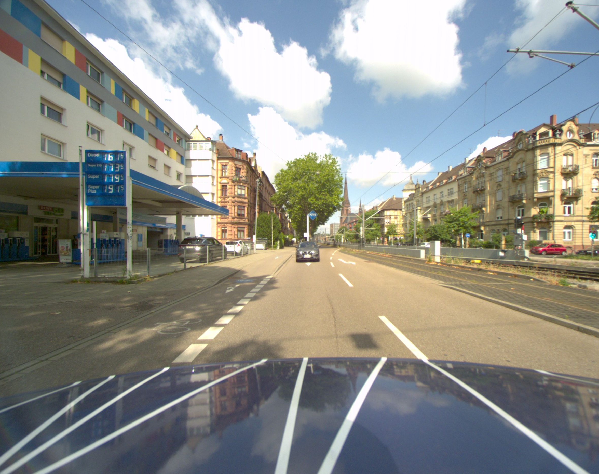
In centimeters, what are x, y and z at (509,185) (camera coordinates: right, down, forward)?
(3688, -900, 3981)

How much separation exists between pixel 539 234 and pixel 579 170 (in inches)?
415

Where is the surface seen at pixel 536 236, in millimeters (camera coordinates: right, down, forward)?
(36936, -102, 35049)

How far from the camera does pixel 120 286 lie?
742cm

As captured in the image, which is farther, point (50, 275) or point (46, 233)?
point (46, 233)

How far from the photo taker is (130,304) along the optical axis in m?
6.15

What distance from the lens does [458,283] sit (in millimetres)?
8256

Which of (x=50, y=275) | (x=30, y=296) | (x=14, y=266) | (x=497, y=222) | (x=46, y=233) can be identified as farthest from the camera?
(x=497, y=222)

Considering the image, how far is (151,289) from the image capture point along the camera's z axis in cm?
757

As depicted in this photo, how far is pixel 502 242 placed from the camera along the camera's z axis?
34.1 metres

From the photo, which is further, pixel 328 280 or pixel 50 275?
pixel 50 275

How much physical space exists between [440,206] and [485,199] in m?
14.5

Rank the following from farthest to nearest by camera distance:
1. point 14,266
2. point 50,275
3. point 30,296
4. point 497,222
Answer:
point 497,222, point 14,266, point 50,275, point 30,296

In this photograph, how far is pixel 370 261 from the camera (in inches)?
681

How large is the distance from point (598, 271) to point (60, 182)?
92.6ft

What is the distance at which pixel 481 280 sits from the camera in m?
8.93

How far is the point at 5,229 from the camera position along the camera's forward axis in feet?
52.9

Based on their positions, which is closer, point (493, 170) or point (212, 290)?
point (212, 290)

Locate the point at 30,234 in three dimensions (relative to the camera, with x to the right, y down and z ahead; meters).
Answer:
(-18.66, -0.11, 16.68)

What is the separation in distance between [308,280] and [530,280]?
823 cm

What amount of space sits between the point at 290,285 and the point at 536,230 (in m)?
45.7

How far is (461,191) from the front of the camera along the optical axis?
52.5 metres

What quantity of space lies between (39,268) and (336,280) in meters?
15.8
